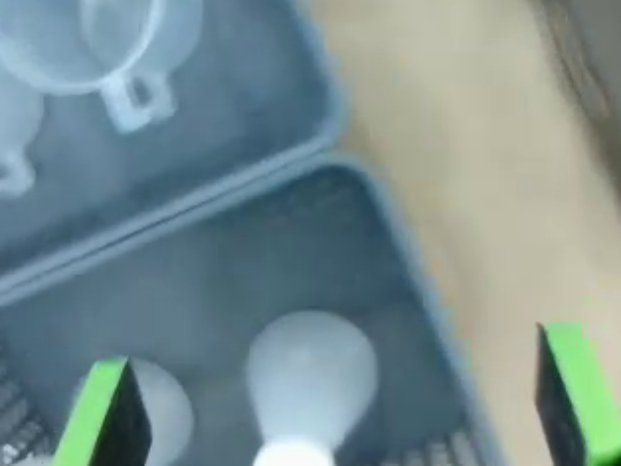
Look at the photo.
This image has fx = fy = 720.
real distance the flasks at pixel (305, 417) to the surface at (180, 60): 22 centimeters
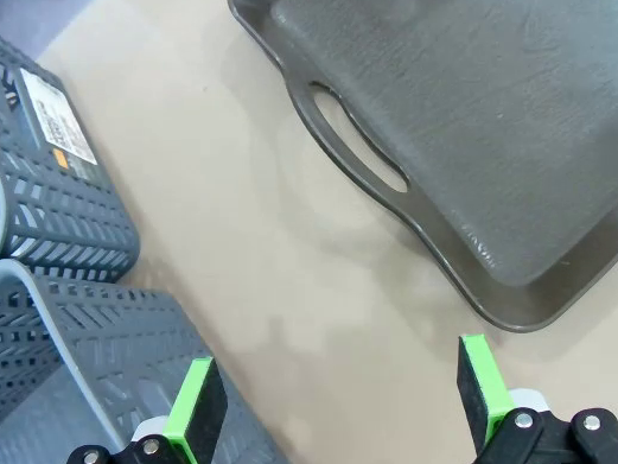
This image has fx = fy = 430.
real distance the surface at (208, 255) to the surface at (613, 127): 27 centimeters
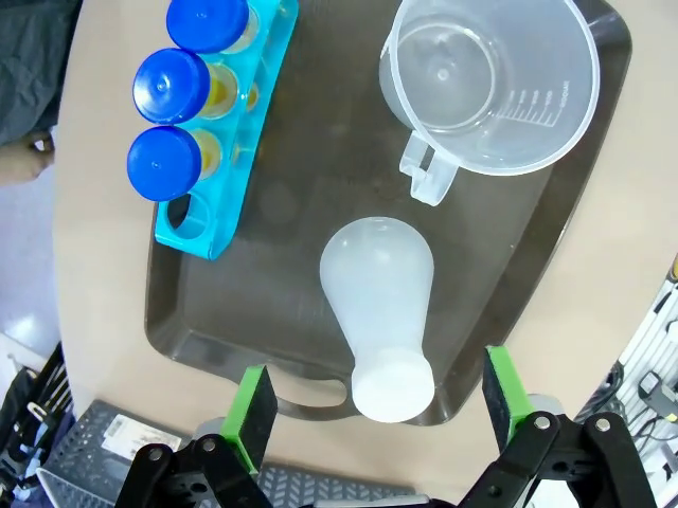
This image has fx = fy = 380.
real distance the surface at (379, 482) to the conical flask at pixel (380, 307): 34 centimeters
